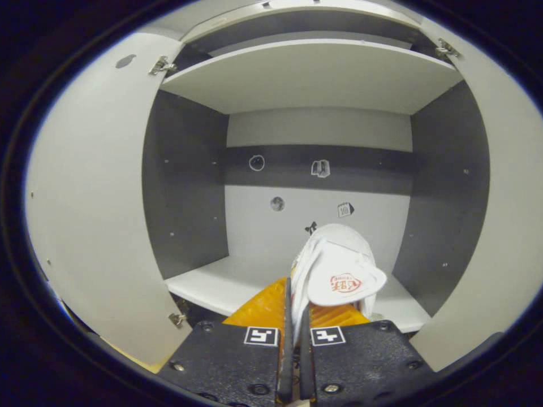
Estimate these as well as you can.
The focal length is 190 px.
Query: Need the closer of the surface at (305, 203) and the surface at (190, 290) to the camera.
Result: The surface at (190, 290)
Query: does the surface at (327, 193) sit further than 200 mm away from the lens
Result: Yes
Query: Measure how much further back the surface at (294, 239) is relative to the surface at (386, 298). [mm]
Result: 205 mm
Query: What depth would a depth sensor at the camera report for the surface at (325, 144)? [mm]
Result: 404 mm
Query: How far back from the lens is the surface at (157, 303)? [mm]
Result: 247 mm
